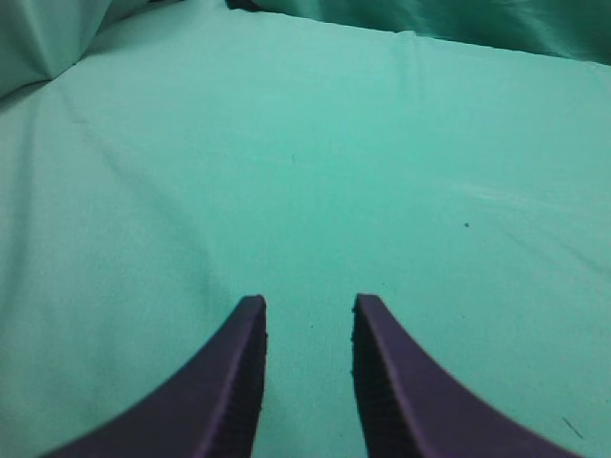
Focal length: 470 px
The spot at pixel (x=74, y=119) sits 409mm from the camera.
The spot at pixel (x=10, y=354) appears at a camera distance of 244mm.
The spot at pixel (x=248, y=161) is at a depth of 385mm.
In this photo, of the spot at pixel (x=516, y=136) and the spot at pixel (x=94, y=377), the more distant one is the spot at pixel (x=516, y=136).
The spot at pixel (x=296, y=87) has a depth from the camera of 486mm.
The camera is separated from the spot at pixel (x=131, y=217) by 328mm.
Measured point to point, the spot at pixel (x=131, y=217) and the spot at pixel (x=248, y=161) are 104mm apart.
